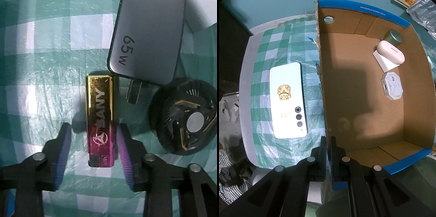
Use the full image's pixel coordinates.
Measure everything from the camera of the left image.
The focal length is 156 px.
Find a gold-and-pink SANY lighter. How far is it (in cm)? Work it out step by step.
Pixel: (101, 117)
Edge pixels: (87, 121), (112, 120)
Size in the image = sqrt((112 - 87)^2 + (121 - 120)^2) = 25 px
Real size ≈ 1.9 cm
Depth = focal length * real size / size in the image = 156 * 1.9 / 25 = 11.9 cm
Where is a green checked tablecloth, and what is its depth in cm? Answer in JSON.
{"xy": [49, 51], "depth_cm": 12.6}
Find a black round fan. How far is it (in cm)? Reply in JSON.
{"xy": [185, 116], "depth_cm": 9.1}
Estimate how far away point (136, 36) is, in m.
0.08
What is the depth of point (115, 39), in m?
0.08
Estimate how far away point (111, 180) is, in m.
0.13
